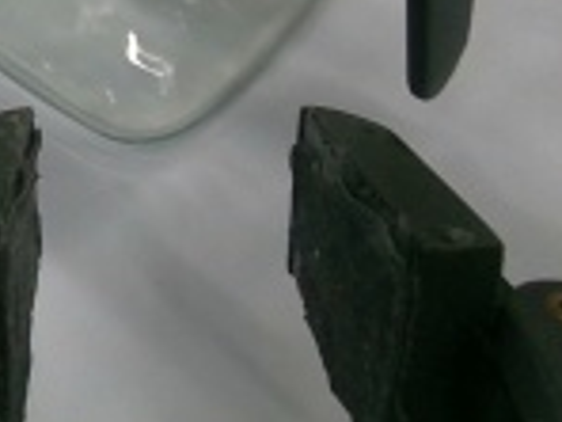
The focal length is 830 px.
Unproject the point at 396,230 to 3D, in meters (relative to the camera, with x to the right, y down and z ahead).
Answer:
(0.010, 0.002, 0.078)

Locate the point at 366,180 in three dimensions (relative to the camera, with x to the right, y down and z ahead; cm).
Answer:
(0.8, -0.3, 8.6)

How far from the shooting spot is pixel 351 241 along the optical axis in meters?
0.086

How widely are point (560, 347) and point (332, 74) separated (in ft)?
0.341

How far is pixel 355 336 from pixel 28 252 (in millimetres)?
34

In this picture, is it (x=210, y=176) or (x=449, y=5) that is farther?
(x=210, y=176)

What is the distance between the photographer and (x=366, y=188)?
0.085 metres

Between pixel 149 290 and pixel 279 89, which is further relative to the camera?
pixel 279 89

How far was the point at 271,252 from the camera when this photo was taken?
0.490 ft

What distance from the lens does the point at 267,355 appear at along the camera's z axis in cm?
14.1

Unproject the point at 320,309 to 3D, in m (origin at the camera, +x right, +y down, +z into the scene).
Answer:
(0.004, 0.011, 0.096)

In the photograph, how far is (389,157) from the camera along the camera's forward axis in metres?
0.091

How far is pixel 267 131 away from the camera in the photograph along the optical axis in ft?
0.528

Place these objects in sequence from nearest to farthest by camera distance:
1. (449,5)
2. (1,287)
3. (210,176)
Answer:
1. (1,287)
2. (449,5)
3. (210,176)

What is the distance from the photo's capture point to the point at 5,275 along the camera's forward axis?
0.075m

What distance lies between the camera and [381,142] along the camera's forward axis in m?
0.094

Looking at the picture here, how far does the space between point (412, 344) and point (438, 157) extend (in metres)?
0.086

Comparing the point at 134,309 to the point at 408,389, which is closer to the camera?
the point at 408,389

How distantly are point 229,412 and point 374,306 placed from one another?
0.061m

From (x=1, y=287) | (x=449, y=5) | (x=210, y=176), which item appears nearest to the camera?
(x=1, y=287)

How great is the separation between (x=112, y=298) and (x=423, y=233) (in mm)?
80

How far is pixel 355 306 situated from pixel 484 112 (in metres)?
0.088

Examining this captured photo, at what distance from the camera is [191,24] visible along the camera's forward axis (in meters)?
0.172
